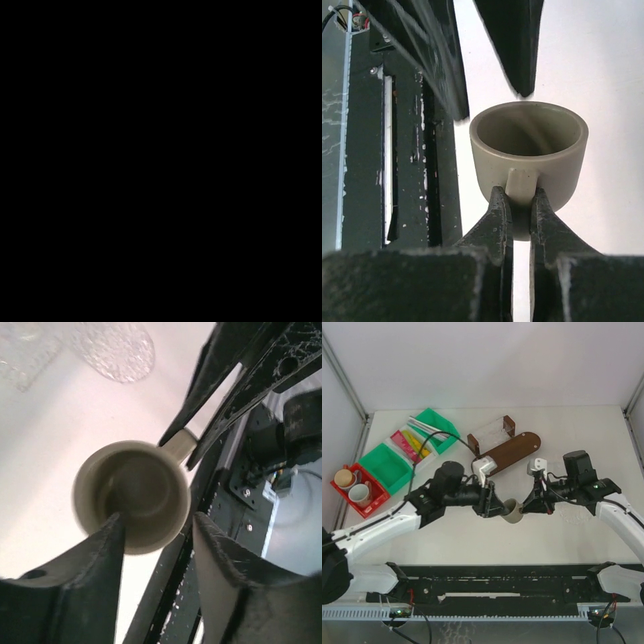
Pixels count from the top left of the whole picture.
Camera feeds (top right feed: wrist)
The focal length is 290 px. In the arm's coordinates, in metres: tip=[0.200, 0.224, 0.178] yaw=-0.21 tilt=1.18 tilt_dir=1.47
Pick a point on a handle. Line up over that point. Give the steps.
Handle: at (520, 191)
Going straight down, the gripper lands at: (523, 193)
Offset right in the image ≈ 0.005 m
Offset up in the image ≈ -0.003 m
Image right, in the arm's axes = (cos(yaw), sin(yaw)) = (cos(-0.21), sin(-0.21)) = (0.978, -0.208)
Image up, in the arm's axes = (-sin(yaw), cos(yaw)) = (0.208, 0.978)
Move = offset right * image right + offset up * image up = 0.005 * (0.978, -0.208) + (-0.003) * (0.208, 0.978) = (0.004, -0.004) m
Goal = tip + move = (0.200, 0.224) + (0.004, -0.004) = (0.204, 0.220) m
Distance to move = sqrt(0.004^2 + (-0.004)^2) = 0.006 m
Lined up before moving (within 0.02 m)? 0.006 < 0.02, so yes
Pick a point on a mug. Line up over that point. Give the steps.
Mug: at (529, 144)
Going straight down, the gripper lands at: (523, 193)
Offset right in the image ≈ -0.002 m
Offset up in the image ≈ 0.034 m
Image right, in the arm's axes = (cos(yaw), sin(yaw)) = (cos(-0.21), sin(-0.21)) = (0.978, -0.208)
Image up, in the arm's axes = (-sin(yaw), cos(yaw)) = (0.208, 0.978)
Move = offset right * image right + offset up * image up = -0.002 * (0.978, -0.208) + 0.034 * (0.208, 0.978) = (0.005, 0.034) m
Goal = tip + move = (0.200, 0.224) + (0.005, 0.034) = (0.205, 0.258) m
Distance to move = sqrt(0.005^2 + 0.034^2) = 0.034 m
Lined up before moving (within 0.02 m)? 0.034 >= 0.02, so no
